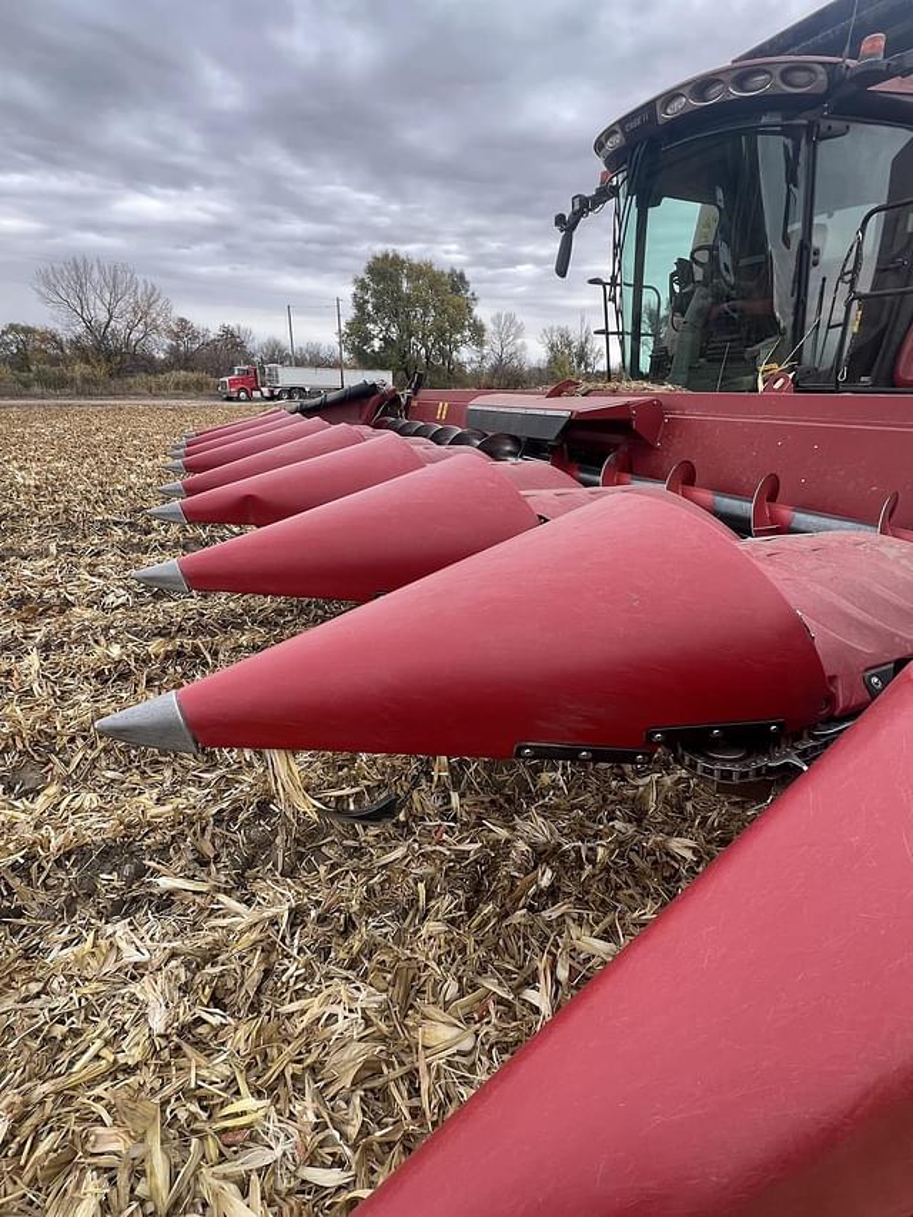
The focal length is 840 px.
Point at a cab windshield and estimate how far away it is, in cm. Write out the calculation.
Position in the image: (712, 258)
Edges: (686, 387), (735, 133)
Size in the image = sqrt((735 - 686)**2 + (387 - 133)**2) = 259 px
Physical size ~ 152.2 cm
Depth = focal length * physical size / size in the image = 840 * 152.2 / 259 = 493.6 cm
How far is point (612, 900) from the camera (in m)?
2.246
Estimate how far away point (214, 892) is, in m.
2.276
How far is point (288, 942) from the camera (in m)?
2.130
